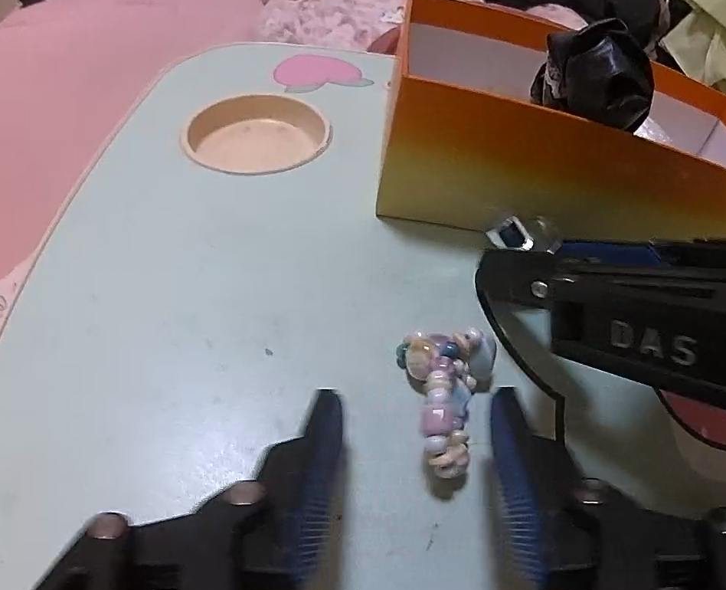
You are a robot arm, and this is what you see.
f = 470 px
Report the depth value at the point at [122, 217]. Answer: 0.185 m
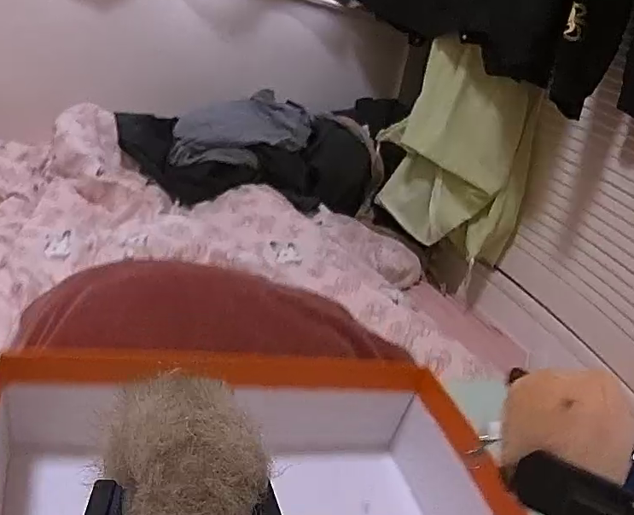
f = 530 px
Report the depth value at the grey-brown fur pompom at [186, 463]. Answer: 0.106 m
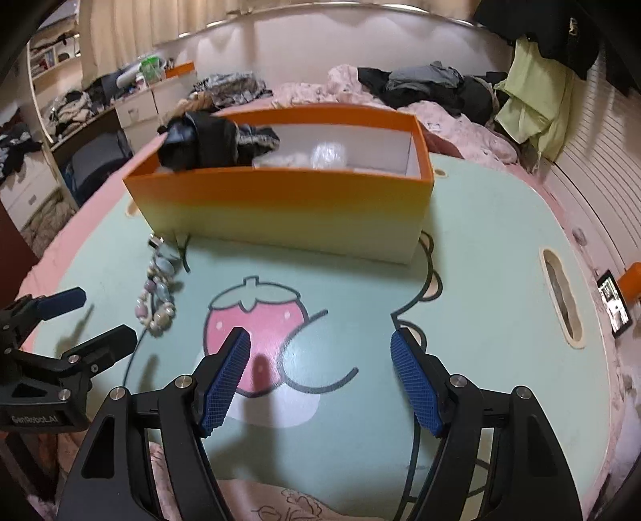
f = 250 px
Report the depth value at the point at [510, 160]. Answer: 0.604 m
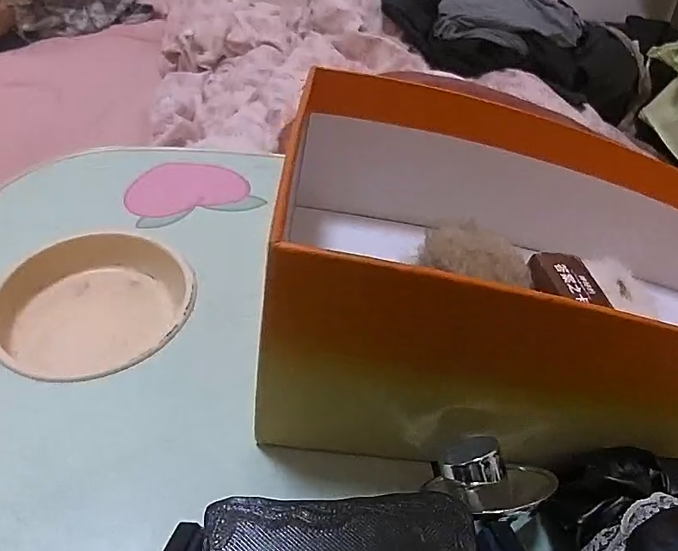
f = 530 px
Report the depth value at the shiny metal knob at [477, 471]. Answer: 0.128 m
